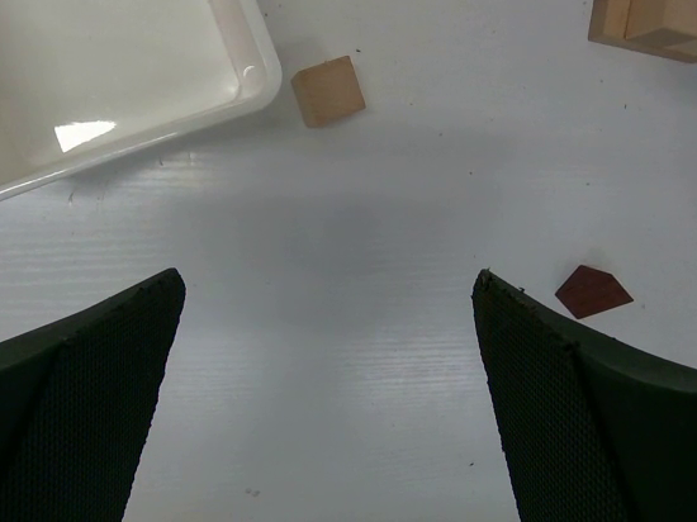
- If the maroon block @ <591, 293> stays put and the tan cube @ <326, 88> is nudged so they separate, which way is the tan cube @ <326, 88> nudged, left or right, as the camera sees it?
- left
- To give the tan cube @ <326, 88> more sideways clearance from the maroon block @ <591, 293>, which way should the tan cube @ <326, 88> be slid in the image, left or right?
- left
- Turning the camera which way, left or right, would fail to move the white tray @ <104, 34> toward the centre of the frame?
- right
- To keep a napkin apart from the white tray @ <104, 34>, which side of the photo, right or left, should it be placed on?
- right
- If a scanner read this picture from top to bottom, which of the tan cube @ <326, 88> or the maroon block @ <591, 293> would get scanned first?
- the tan cube
